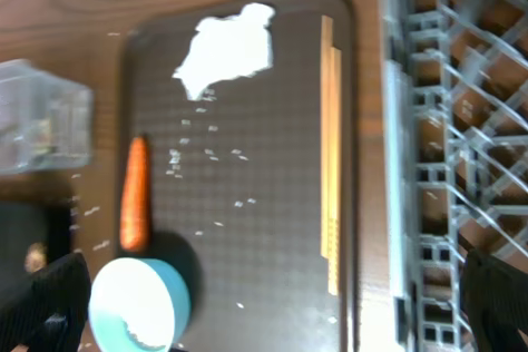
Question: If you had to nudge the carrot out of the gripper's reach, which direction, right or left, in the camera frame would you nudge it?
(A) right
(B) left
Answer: (B) left

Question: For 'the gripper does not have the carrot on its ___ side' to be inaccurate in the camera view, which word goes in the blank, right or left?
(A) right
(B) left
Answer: (B) left

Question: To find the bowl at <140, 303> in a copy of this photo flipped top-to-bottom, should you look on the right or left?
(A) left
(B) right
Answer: (A) left

